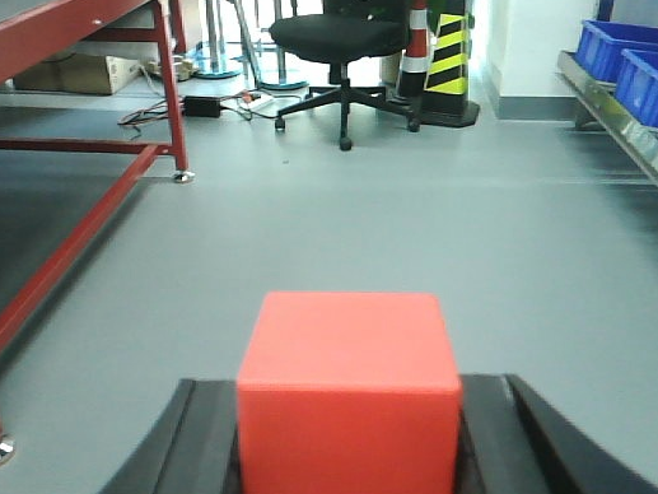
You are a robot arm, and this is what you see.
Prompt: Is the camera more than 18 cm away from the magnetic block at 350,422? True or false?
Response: False

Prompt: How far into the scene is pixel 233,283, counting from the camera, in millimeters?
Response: 1884 mm

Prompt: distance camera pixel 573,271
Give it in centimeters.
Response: 189 cm

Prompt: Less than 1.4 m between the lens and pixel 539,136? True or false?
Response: False

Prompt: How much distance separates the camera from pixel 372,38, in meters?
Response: 2.61 m

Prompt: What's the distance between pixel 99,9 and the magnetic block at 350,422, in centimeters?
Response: 187 cm

